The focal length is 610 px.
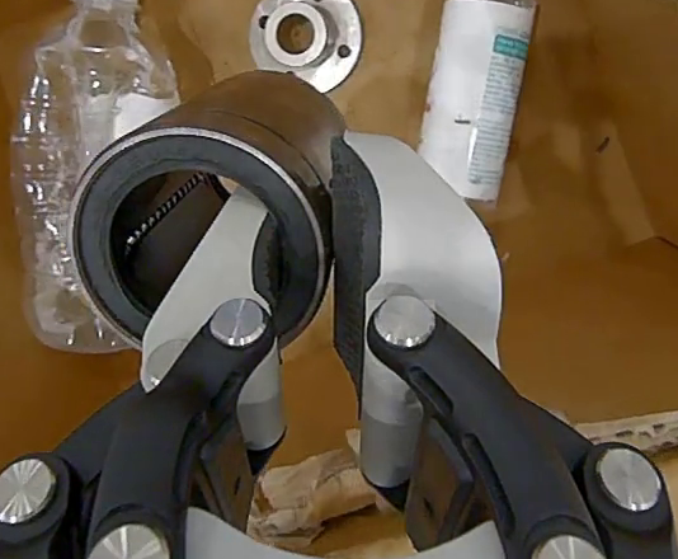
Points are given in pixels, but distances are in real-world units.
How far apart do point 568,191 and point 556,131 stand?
3.0cm

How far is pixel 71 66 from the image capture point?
0.868ft

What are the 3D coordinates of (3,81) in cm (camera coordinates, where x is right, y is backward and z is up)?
(-18.7, -32.0, 10.5)

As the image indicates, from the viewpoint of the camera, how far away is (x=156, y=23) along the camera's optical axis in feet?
0.984

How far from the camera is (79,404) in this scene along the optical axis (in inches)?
12.31

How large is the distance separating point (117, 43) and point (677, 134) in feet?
0.785

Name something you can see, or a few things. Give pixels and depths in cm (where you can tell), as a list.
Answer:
- clear water bottle [83, 113]
- small metal flange [304, 26]: 28.6 cm
- white spray bottle [484, 67]: 24.2 cm
- black ring [253, 113]

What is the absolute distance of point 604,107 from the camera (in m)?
0.280

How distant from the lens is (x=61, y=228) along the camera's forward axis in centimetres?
28.0

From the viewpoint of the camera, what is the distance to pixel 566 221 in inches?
11.77

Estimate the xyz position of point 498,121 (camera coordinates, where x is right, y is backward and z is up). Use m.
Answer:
(0.062, -0.250, 0.065)

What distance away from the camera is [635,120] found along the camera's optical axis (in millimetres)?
245

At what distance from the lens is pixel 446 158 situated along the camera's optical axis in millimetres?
254

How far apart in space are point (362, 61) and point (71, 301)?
0.574ft
